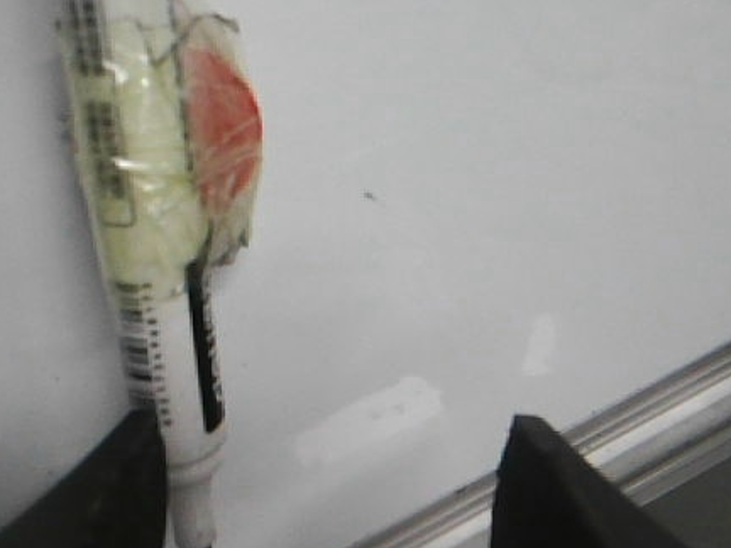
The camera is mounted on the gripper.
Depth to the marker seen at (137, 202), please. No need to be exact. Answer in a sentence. The photo places the marker seen at (137, 202) at a depth of 4in.
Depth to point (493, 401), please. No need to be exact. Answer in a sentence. The photo places point (493, 401) at a depth of 7in.
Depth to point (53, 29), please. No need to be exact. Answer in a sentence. The photo places point (53, 29) at a depth of 5in.
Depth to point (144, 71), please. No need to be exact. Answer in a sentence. The photo places point (144, 71) at a depth of 4in.
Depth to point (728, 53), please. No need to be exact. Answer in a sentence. The photo places point (728, 53) at a depth of 7in.
